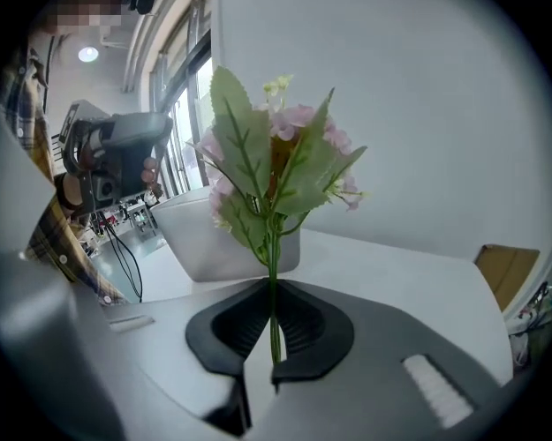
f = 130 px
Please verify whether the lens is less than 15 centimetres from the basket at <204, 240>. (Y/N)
N
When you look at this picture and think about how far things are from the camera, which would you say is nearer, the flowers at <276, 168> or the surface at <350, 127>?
The flowers at <276, 168>
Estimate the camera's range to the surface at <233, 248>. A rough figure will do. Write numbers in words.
Twenty-nine centimetres
